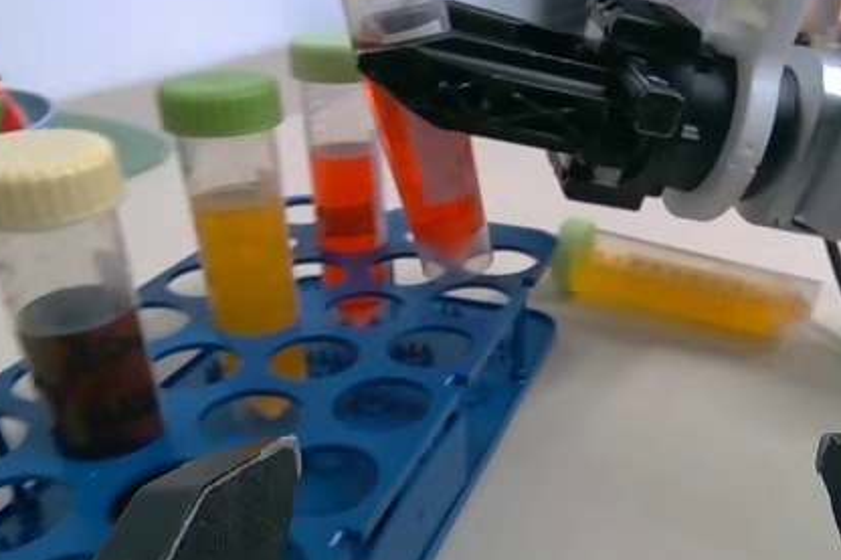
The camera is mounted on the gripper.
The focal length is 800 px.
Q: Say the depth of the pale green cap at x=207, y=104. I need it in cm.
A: 21.4 cm
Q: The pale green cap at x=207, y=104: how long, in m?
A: 0.033 m
